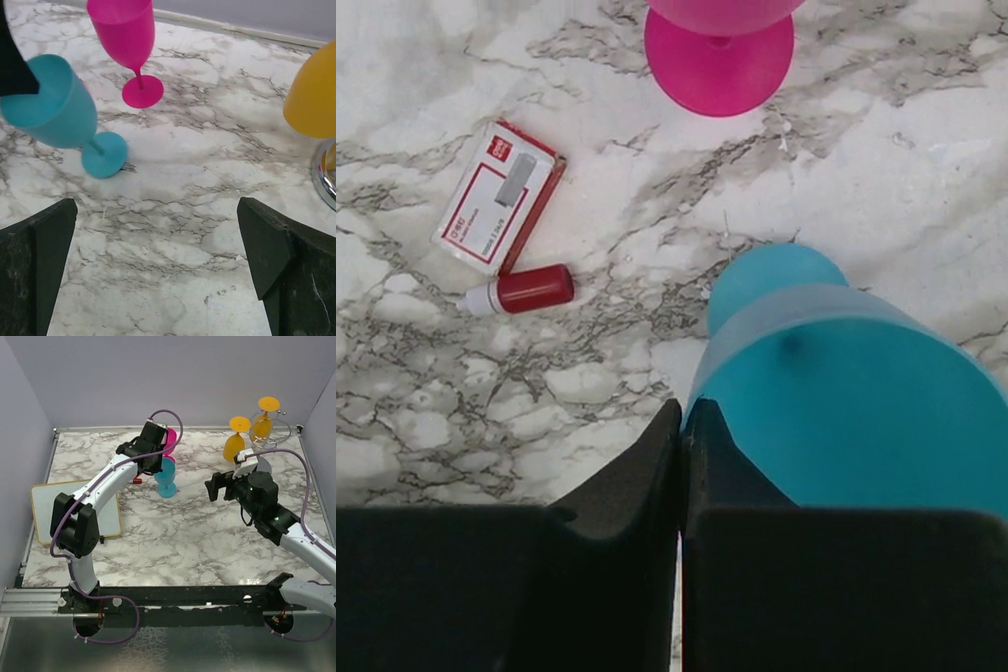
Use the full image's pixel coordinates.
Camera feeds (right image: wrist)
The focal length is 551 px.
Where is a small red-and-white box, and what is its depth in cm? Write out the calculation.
Pixel: (501, 197)
Edges: (467, 261), (531, 138)
Size in the image = sqrt((531 - 467)^2 + (261 - 138)^2) = 139 px
Real size ≈ 6.9 cm
Depth = focal length * real size / size in the image = 551 * 6.9 / 139 = 27.4 cm
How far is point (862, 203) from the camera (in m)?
0.286
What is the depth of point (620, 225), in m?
0.286
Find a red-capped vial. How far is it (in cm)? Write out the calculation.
Pixel: (521, 290)
Edges: (464, 302), (572, 282)
Size in the image = sqrt((572 - 464)^2 + (302 - 282)^2) = 110 px
Real size ≈ 5.6 cm
Depth = focal length * real size / size in the image = 551 * 5.6 / 110 = 28.1 cm
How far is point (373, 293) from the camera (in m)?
0.291
